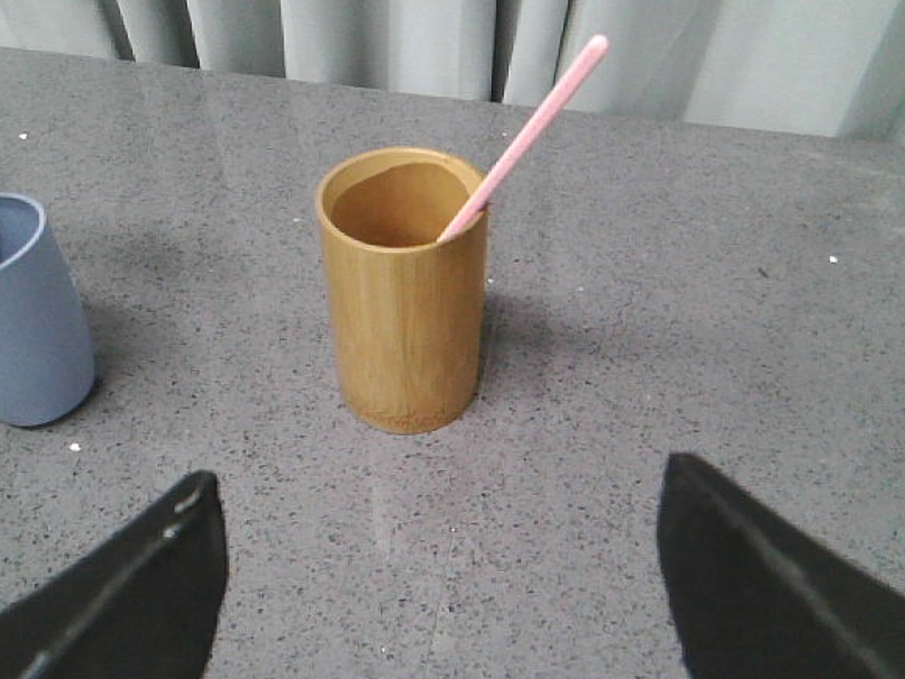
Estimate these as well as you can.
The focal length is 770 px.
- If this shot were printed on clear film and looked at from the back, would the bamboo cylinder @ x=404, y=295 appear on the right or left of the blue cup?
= left
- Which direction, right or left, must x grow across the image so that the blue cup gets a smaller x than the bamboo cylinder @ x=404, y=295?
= right
